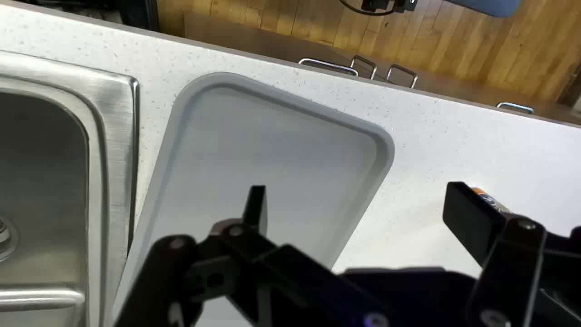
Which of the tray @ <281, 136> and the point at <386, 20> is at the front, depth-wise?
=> The tray @ <281, 136>
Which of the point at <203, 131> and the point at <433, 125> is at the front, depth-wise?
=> The point at <203, 131>
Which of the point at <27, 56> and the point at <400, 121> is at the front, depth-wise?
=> The point at <27, 56>
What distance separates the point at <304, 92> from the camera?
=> Roughly 39.6 centimeters
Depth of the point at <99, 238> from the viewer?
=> Roughly 41.1 centimeters
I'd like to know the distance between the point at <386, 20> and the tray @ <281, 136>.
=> Roughly 111.3 centimeters
